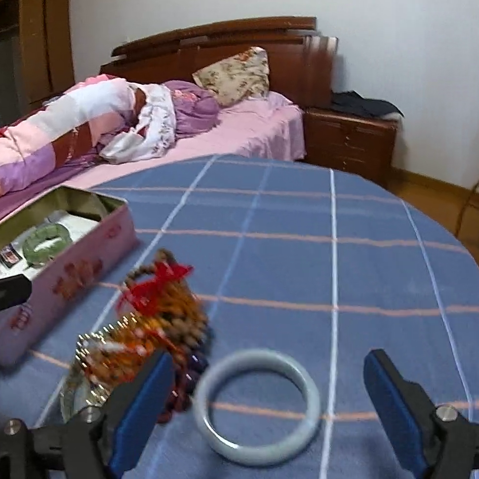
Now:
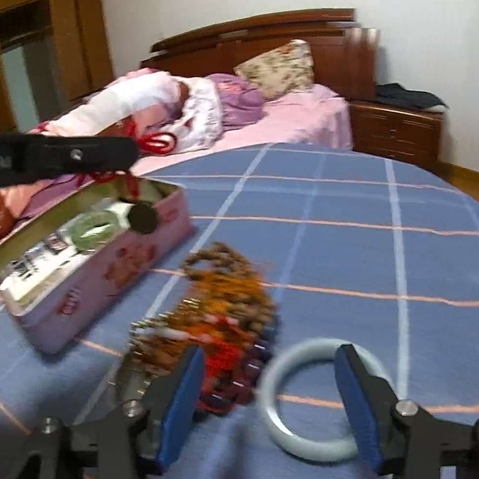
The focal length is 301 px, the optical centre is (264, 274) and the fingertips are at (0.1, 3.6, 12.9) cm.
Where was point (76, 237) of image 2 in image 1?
[28, 250]
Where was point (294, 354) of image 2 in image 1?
[228, 365]
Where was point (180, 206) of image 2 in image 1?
[125, 221]
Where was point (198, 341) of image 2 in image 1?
[136, 354]
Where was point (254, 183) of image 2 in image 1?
[198, 196]
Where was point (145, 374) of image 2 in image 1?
[91, 385]
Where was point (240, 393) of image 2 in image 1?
[176, 402]
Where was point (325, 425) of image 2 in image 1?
[257, 431]
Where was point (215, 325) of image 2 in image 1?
[152, 338]
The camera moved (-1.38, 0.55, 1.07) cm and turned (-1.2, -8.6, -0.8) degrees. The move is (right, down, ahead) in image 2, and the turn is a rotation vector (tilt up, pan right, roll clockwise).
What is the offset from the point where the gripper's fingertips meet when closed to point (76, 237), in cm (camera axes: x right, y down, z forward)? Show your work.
Match in image 1: (28, 250)
Lens distortion: too large to triangulate
Estimated depth ≈ 28.1 cm
Right of the camera ≈ -20.6 cm
Down from the camera ≈ -4.1 cm
Offset = (right, down, depth) − fingertips = (-20.6, -4.1, 28.1) − (0.1, 3.6, 12.9) = (-20.7, -7.7, 15.2) cm
Between the fingers? no
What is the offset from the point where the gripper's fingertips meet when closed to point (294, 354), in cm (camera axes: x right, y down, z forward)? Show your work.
Match in image 1: (228, 365)
Lens distortion: too large to triangulate
Estimated depth ≈ 16.5 cm
Right of the camera = (x − centre x) × depth / focal length = (294 − 264) × 16.5 / 301 = 1.6 cm
Down from the camera = (y − centre y) × depth / focal length = (354 − 274) × 16.5 / 301 = 4.4 cm
Offset = (right, down, depth) − fingertips = (1.6, 4.4, 16.5) − (0.1, 3.6, 12.9) = (1.5, 0.8, 3.6) cm
Between the fingers? no
